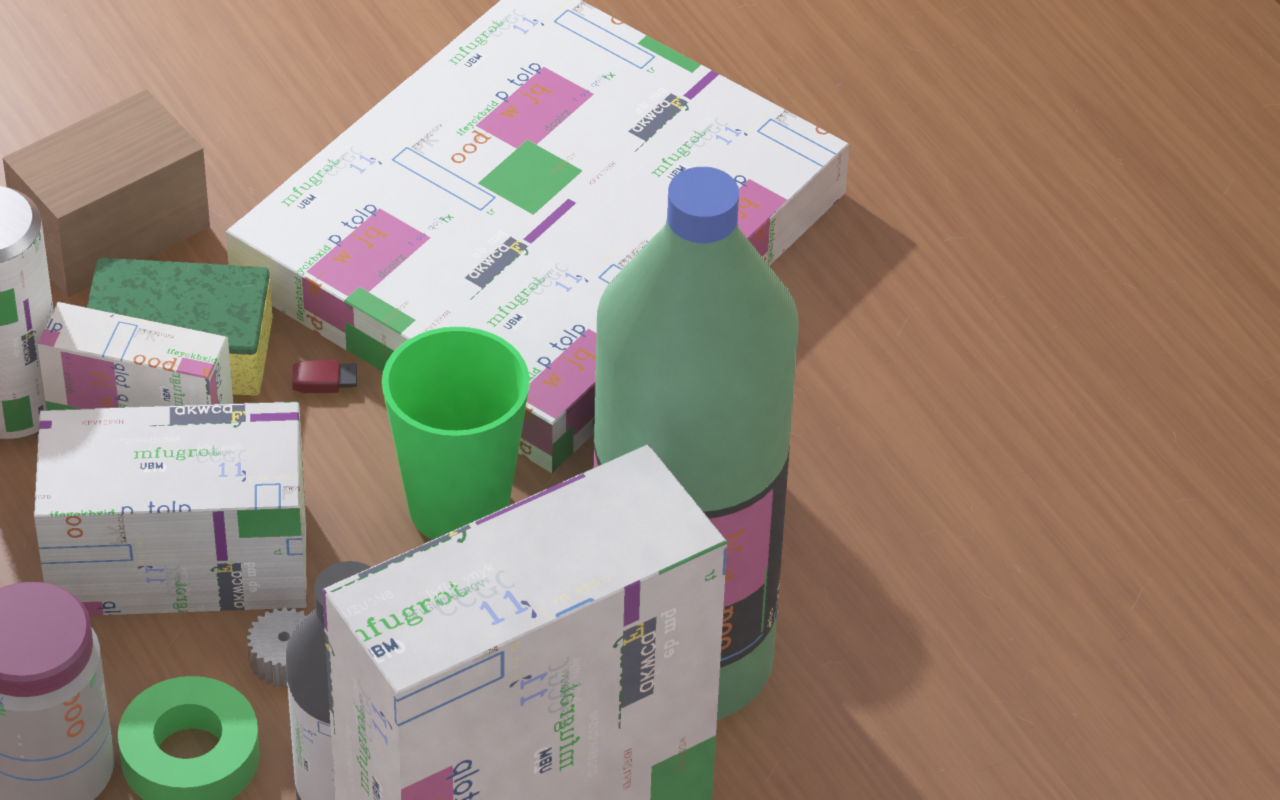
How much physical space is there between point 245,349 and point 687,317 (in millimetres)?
362

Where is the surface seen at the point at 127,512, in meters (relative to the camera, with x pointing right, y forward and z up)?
(-0.239, 1.822, -0.053)

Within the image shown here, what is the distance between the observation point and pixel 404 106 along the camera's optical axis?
2.06 metres

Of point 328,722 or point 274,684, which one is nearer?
point 328,722

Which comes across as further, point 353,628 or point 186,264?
point 186,264

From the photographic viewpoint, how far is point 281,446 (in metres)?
1.85

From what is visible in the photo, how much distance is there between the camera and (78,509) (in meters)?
1.82

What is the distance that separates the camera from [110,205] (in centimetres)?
199.3

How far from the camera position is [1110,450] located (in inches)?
77.21

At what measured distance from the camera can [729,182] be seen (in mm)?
1642

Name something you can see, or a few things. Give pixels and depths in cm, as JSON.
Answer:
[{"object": "plug", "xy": [323, 376], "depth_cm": 197.2}, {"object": "block", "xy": [112, 188], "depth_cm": 198.9}]

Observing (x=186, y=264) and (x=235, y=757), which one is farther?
(x=186, y=264)

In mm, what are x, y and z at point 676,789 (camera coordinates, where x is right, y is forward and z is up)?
(16, 1754, -175)

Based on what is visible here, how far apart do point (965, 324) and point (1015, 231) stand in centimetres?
7.4

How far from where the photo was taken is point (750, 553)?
1761 millimetres

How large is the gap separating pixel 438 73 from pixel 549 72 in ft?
0.19

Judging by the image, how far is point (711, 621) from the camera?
1676 millimetres

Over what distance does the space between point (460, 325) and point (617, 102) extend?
7.13 inches
